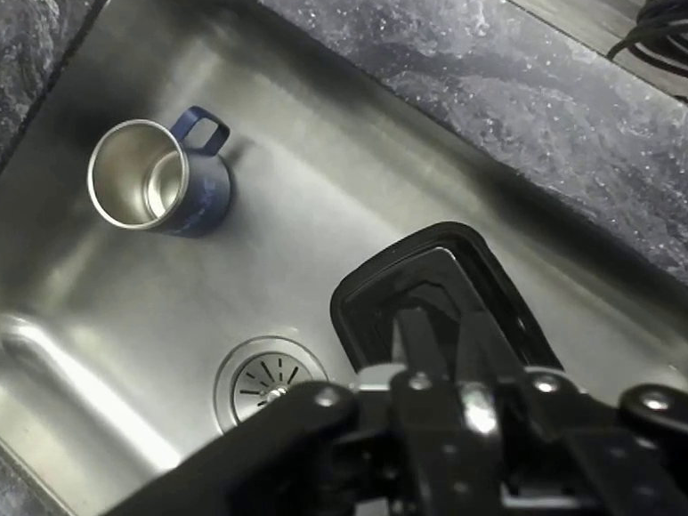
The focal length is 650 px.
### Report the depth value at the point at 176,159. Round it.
About 25 inches.

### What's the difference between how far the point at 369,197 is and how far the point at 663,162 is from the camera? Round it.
The point at 369,197 is 8 inches farther back.

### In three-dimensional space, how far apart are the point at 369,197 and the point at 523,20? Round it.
Estimated: 9 inches.

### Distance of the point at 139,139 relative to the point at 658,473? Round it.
Straight line: 22 inches.

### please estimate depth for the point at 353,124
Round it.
24 inches from the camera.

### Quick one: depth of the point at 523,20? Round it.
Maybe 17 inches.

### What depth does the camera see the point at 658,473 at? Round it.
I'd say 4 inches.

